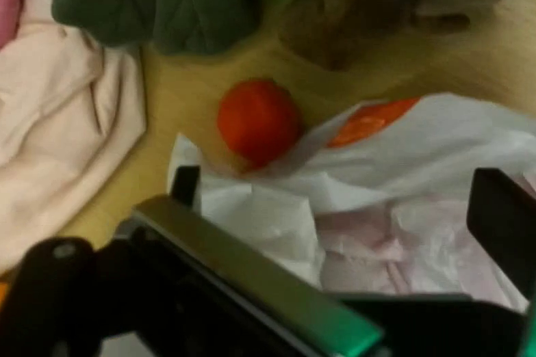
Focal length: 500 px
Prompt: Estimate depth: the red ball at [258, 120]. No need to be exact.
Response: 27 centimeters

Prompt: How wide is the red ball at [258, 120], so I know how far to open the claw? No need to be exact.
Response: 4 centimeters

